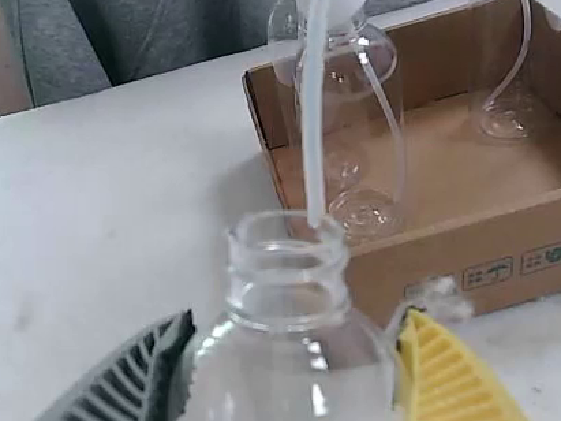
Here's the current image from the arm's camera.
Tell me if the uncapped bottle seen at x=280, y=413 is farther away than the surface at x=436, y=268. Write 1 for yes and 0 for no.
0
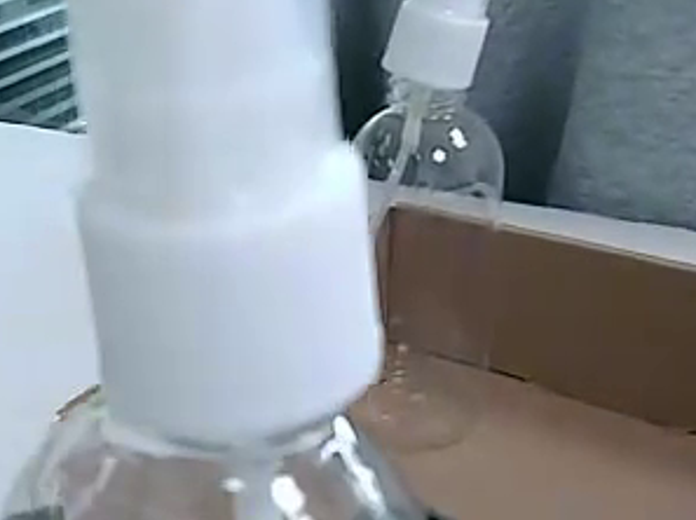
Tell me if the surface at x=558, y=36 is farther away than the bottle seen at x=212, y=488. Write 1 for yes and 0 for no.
1
